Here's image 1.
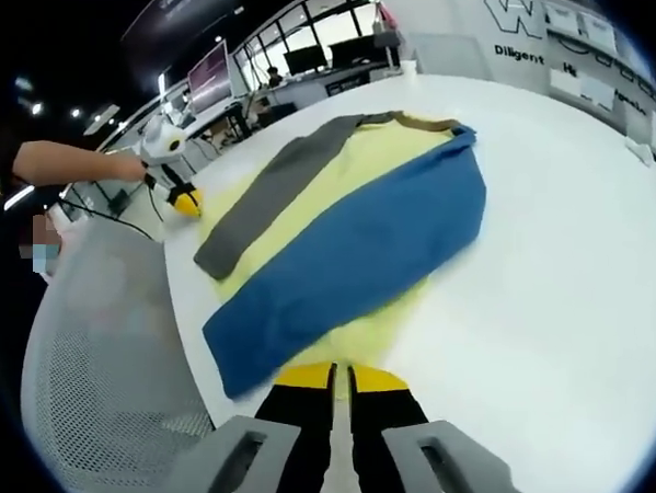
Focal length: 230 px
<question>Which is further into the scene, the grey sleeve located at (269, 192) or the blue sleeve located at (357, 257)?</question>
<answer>grey sleeve</answer>
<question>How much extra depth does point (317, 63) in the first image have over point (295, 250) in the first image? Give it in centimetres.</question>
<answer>209.7</answer>
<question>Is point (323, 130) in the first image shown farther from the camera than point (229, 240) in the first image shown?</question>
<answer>Yes</answer>
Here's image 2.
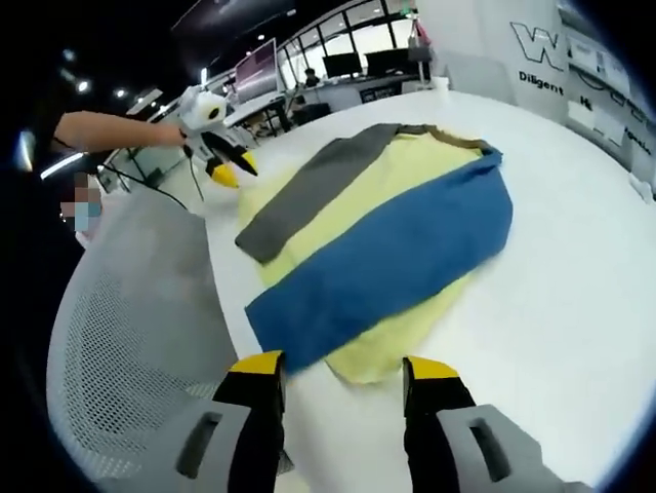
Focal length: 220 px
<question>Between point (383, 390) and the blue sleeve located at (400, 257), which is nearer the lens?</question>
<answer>point (383, 390)</answer>
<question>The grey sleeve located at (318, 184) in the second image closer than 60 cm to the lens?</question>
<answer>Yes</answer>
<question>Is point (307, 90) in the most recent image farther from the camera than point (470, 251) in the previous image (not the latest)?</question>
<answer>Yes</answer>
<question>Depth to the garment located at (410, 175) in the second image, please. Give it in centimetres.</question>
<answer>25.8</answer>
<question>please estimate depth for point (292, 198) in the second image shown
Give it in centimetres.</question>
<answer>30.3</answer>
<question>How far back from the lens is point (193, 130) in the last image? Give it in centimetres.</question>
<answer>24.2</answer>
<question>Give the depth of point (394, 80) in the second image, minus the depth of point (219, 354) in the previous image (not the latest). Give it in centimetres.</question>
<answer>153.1</answer>
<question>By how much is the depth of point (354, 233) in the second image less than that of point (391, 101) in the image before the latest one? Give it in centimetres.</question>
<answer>28.5</answer>
